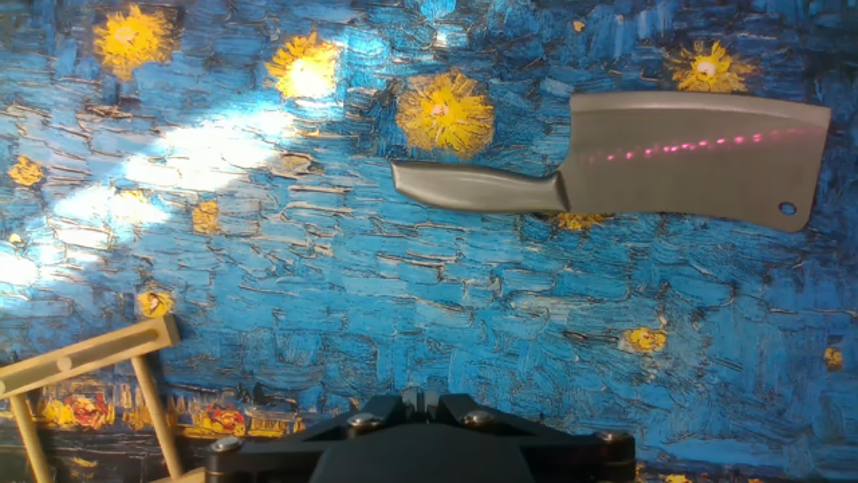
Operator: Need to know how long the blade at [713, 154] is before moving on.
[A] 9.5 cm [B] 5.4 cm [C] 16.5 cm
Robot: [C] 16.5 cm
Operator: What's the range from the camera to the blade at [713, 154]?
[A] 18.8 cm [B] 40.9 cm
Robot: [B] 40.9 cm
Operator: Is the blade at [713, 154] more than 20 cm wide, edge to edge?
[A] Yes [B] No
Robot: [B] No
